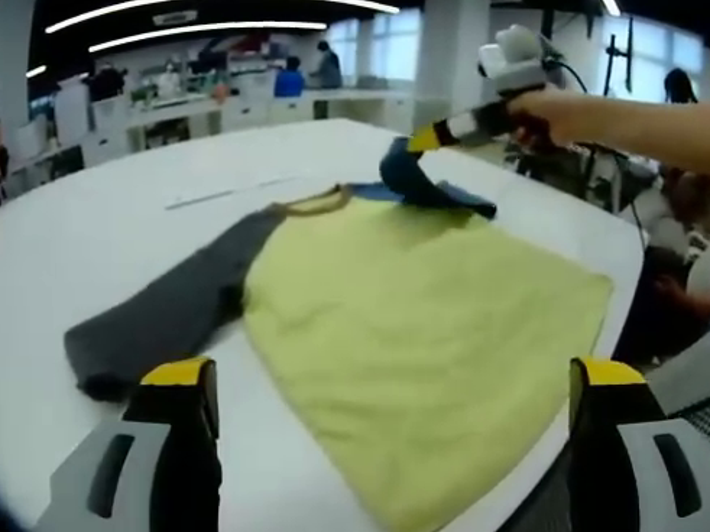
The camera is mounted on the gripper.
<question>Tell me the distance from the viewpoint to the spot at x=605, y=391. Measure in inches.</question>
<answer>2.6 inches</answer>
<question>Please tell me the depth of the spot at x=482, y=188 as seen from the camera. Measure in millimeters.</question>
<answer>550 millimeters</answer>
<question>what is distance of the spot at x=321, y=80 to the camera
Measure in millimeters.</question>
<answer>3667 millimeters</answer>
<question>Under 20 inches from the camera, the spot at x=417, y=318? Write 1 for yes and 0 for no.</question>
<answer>1</answer>
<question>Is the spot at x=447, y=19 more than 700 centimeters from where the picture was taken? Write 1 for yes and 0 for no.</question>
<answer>0</answer>
